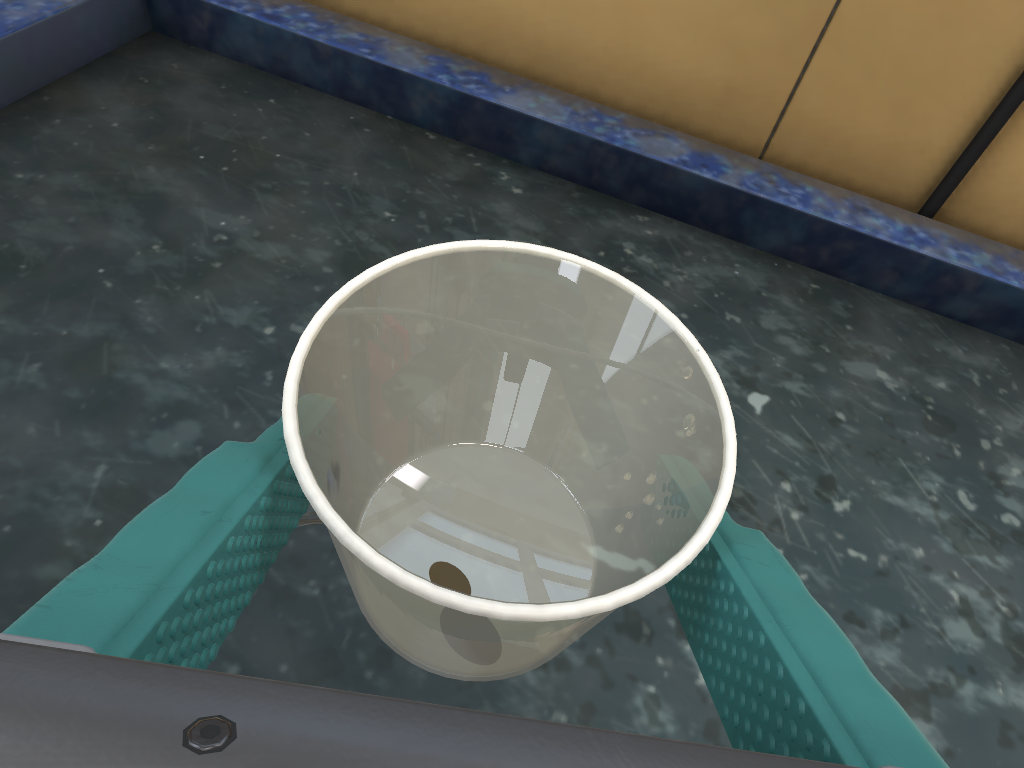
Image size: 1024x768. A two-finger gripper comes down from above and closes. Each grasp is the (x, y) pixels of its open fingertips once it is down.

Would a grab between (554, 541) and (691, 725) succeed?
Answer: Yes

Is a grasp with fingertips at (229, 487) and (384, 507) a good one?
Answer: Yes

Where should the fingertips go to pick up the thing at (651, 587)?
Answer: [[580, 449], [752, 467]]

